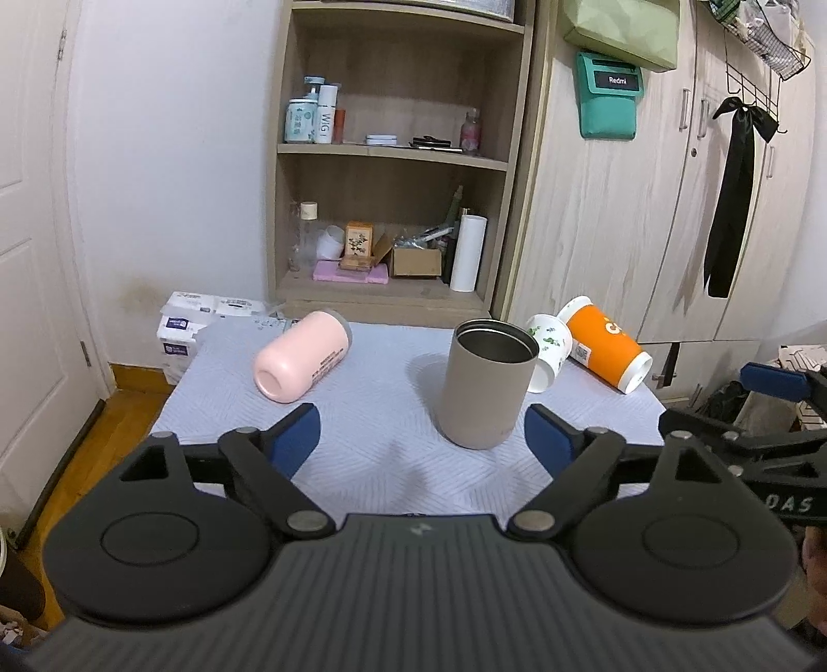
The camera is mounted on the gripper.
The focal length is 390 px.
### The taupe metal cup near (492, 405): how long? (Unit: cm) Round it. Spell it out.
twelve centimetres

### how wide would u say the taupe metal cup near (492, 405) is
(Unit: cm) Round it. Spell it out.
seven centimetres

### How far do you reckon the orange cup near (604, 348) is from the taupe metal cup near (492, 405)? (Unit: cm) Round it. Spell it out.
twenty-three centimetres

